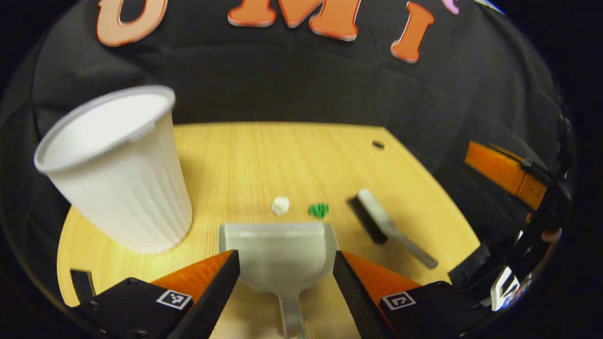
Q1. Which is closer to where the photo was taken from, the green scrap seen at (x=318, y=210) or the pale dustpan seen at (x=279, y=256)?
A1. pale dustpan

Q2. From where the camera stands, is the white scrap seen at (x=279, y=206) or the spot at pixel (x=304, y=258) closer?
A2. spot at pixel (x=304, y=258)

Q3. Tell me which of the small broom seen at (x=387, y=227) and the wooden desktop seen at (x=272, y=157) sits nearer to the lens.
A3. small broom

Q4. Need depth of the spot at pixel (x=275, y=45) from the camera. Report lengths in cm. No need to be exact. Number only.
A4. 43

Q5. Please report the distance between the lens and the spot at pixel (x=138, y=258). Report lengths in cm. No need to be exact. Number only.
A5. 22

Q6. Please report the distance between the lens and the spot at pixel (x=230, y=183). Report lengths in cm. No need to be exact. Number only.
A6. 40

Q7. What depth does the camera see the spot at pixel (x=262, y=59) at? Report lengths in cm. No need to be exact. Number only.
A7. 46

